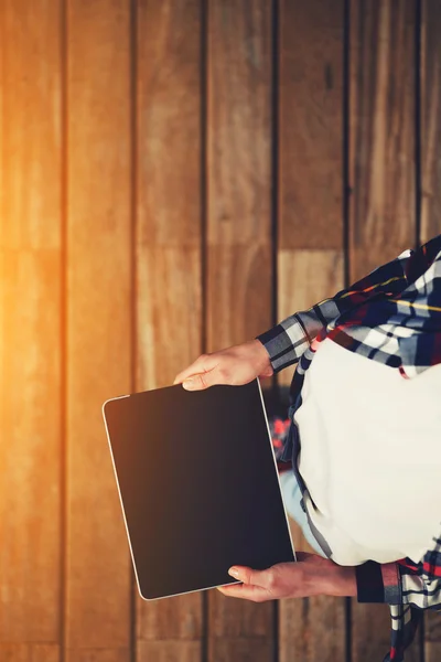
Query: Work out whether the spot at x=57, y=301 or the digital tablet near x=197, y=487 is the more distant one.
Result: The spot at x=57, y=301
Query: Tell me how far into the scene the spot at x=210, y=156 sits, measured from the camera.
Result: Around 1.31 m
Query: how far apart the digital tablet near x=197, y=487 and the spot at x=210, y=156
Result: Around 0.48 m
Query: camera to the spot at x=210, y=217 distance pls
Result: Around 1.31 m
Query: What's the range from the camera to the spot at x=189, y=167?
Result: Around 1.31 m
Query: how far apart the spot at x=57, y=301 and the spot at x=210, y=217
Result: Around 0.24 m
